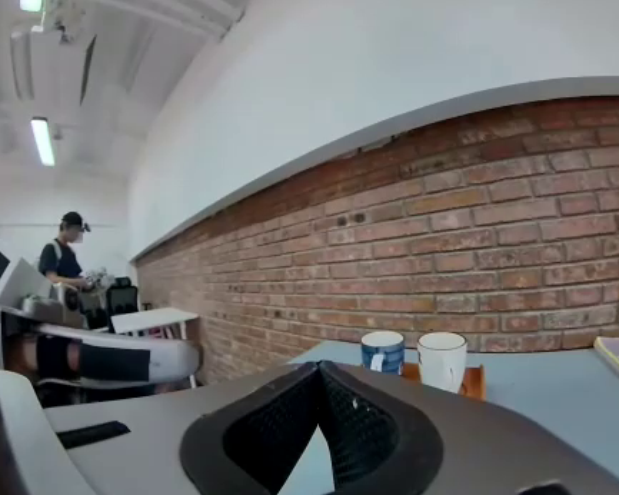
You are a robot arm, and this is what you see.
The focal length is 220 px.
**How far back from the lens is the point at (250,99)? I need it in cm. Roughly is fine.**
89 cm

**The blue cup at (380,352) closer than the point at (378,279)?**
Yes

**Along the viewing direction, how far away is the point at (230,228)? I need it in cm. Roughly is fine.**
121 cm

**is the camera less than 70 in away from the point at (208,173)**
Yes

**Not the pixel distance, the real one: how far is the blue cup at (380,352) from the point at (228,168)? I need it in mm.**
1010 mm

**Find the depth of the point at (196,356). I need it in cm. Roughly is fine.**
13 cm

